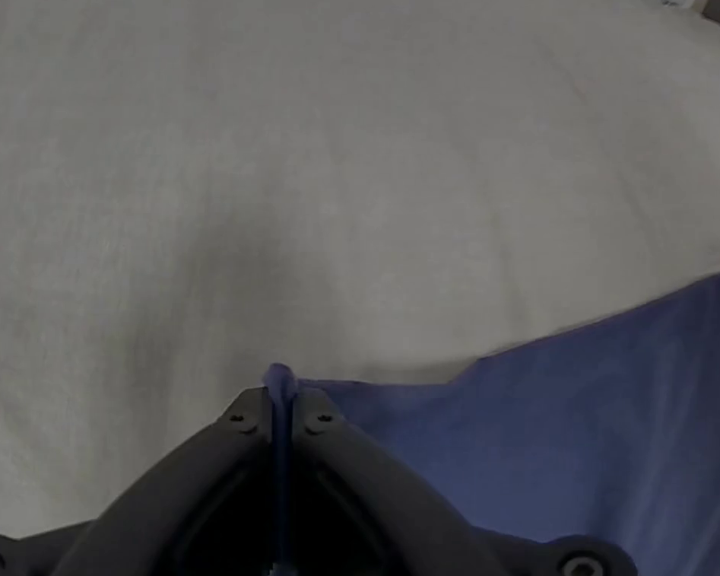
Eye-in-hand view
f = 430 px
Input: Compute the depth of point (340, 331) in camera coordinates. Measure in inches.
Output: about 8 in
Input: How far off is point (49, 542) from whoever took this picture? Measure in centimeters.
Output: about 5 cm
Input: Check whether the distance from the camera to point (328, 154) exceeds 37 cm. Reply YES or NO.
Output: NO
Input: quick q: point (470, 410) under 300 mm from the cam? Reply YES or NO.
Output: YES
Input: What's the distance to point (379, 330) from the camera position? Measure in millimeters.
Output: about 197 mm
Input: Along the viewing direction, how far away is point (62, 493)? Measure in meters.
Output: about 0.13 m
